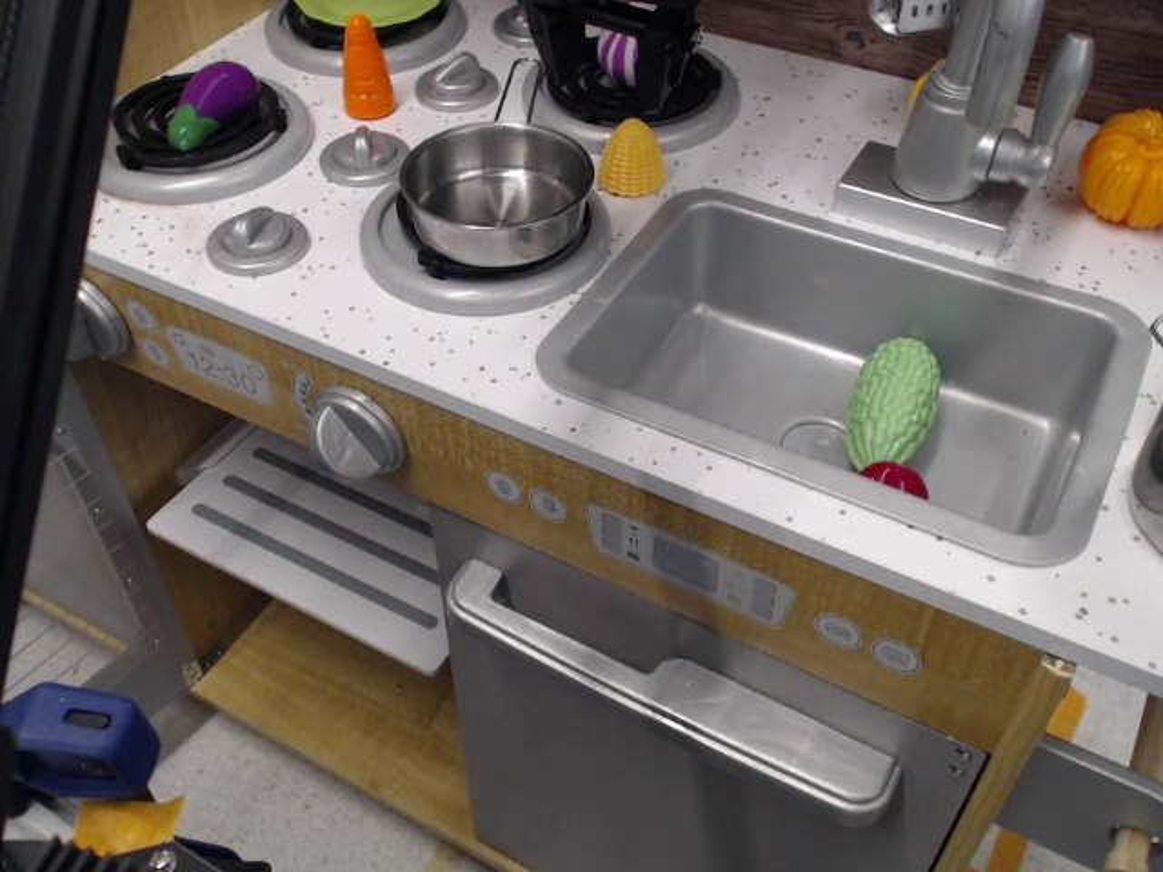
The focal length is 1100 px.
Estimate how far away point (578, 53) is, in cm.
60.1
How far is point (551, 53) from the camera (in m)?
0.579
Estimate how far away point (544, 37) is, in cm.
57.1
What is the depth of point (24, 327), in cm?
20.7
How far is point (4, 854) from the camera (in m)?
0.274
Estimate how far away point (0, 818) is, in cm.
22.1
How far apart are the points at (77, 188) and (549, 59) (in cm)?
40.8
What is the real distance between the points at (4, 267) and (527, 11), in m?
0.414
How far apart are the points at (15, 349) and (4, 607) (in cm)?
5.1
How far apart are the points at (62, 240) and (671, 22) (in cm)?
38.5
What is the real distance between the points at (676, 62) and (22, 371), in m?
0.433
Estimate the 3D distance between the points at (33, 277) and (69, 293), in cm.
1.1
